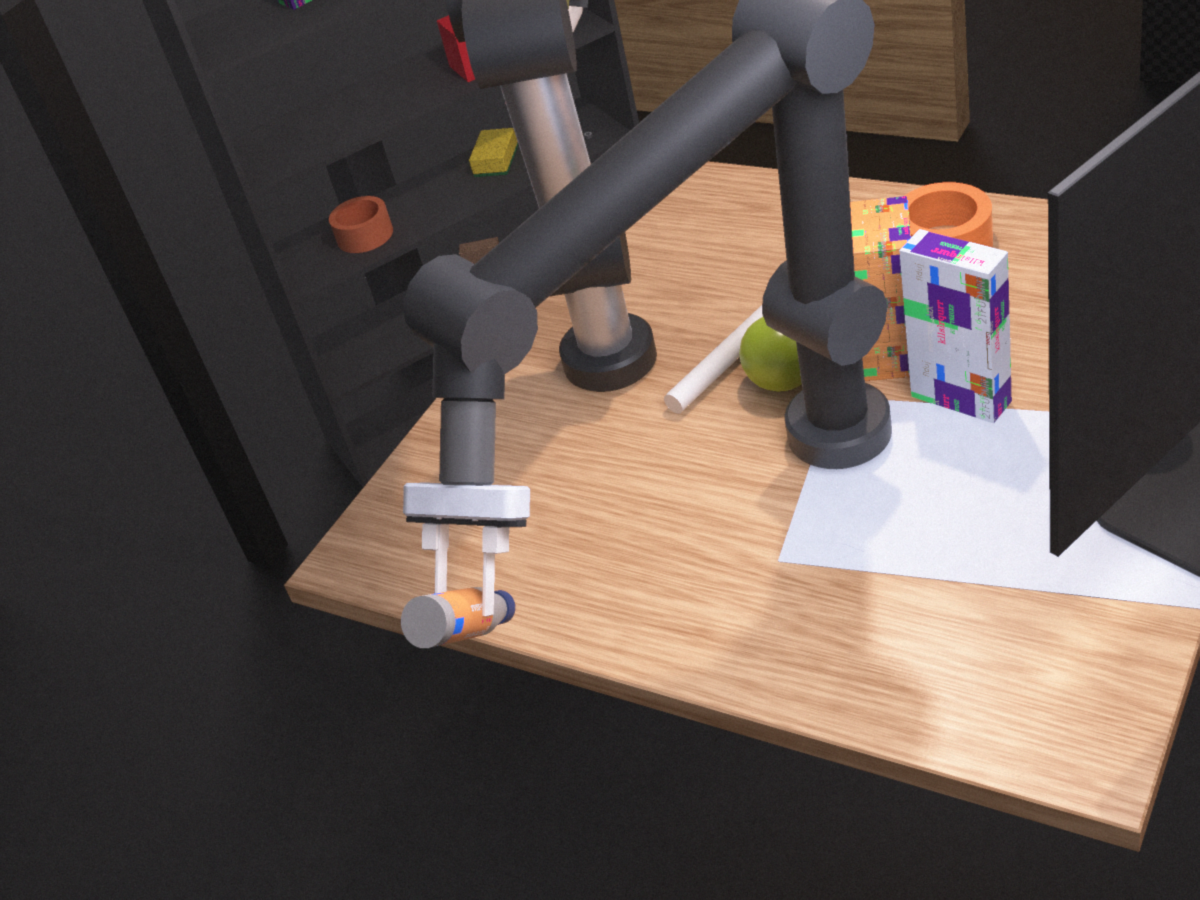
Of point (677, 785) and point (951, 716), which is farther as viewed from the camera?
point (677, 785)

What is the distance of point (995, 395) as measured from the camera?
4.995 ft

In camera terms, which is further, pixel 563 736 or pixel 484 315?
pixel 563 736

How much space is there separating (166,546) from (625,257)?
1533mm

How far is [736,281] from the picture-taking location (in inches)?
70.80

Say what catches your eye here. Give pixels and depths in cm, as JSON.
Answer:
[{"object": "box", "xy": [957, 324], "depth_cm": 148.7}]

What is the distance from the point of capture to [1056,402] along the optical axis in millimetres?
1108

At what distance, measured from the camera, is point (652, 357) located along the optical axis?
1.702 meters

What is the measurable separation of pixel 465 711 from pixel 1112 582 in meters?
1.285

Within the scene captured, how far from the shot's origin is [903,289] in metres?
1.503

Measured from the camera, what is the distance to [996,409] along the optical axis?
153.5cm

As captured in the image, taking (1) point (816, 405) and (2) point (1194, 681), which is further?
(2) point (1194, 681)

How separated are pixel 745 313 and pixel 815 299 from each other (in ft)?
1.078

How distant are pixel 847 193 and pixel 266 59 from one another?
3.227 m

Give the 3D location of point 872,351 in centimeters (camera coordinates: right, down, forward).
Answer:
(27.8, -10.0, 160.0)

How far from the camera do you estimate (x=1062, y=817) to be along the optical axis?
4.008ft

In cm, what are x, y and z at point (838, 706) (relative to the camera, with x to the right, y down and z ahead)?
(20.2, 21.7, 132.8)

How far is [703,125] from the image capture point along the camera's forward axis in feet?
4.170
